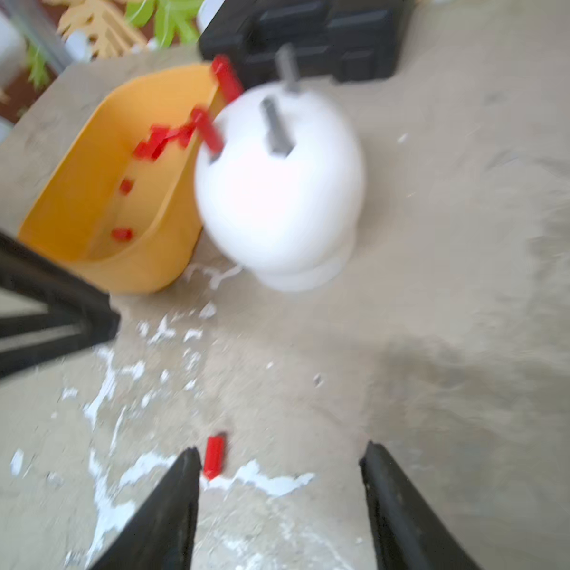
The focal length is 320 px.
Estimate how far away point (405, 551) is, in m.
0.069
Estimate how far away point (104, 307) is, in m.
0.148
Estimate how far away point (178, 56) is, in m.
0.527
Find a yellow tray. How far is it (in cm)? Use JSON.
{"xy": [81, 206], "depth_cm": 34.9}
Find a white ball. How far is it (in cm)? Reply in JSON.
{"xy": [280, 206], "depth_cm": 17.7}
